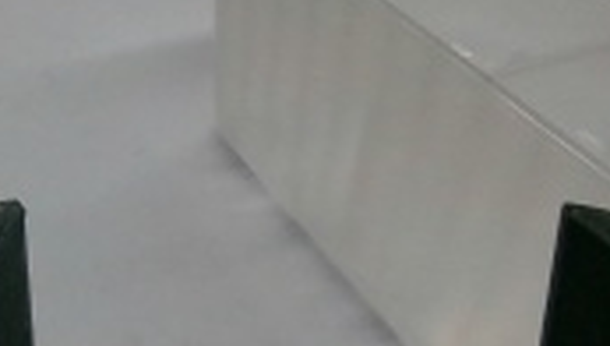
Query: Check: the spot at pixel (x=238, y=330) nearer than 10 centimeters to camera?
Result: no
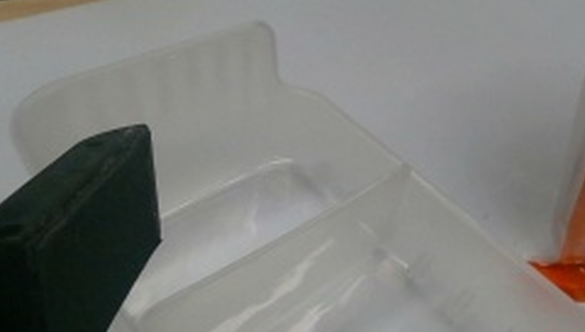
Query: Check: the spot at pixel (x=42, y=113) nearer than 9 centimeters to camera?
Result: no
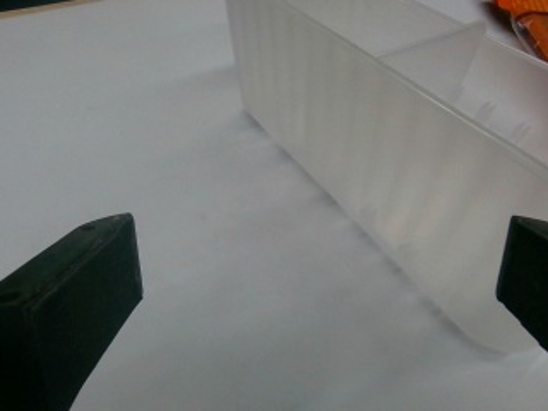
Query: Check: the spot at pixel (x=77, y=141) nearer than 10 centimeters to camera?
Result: no
